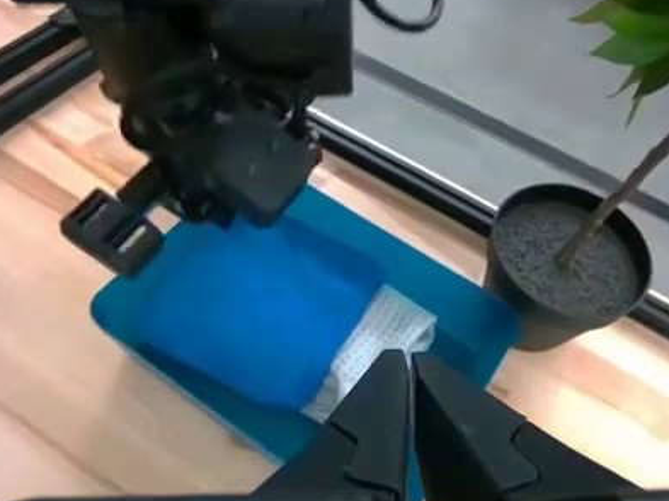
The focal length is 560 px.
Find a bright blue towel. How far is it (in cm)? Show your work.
Position in the image: (252, 309)
Edges: (177, 261), (342, 344)
Size in the image = sqrt((342 - 177)^2 + (344 - 261)^2) = 185 px
Actual size ≈ 14.3 cm
Distance from the camera = focal length * actual size / size in the image = 560 * 14.3 / 185 = 43.3 cm
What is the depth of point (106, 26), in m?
0.24
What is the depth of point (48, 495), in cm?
37.1
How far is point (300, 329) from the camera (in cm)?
41.5
